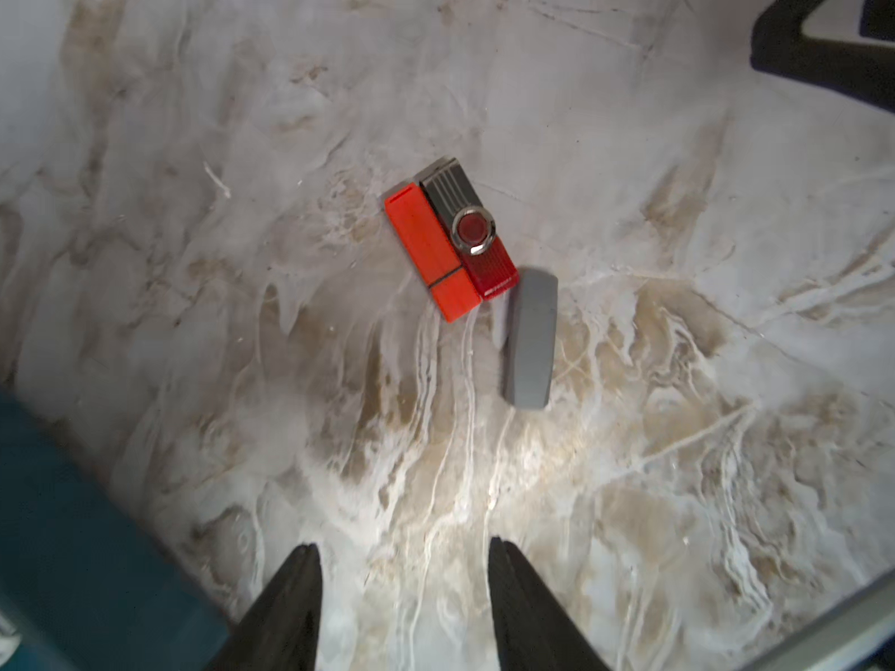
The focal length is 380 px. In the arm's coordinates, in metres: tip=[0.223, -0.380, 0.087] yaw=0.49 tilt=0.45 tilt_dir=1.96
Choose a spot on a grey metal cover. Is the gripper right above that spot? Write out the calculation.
Grey metal cover: at (469, 227)
Where the gripper would land: (401, 461)
Error right in the image ≈ 0.028 m
Error up in the image ≈ 0.094 m
Image right, in the arm's axes = (cos(yaw), sin(yaw)) = (cos(0.49), sin(0.49)) = (0.882, 0.471)
Image up, in the arm's axes = (-sin(yaw), cos(yaw)) = (-0.471, 0.882)
Move = error right × image right + error up × image up = 0.028 × (0.882, 0.471) + 0.094 × (-0.471, 0.882) = (-0.020, 0.096) m
Target = tip + move = (0.223, -0.380) + (-0.020, 0.096) = (0.203, -0.284) m
Length of the move = √((-0.020)² + 0.096²) = 0.098 m
Lined up (within 0.02 m)? 0.098 ≥ 0.02, so no
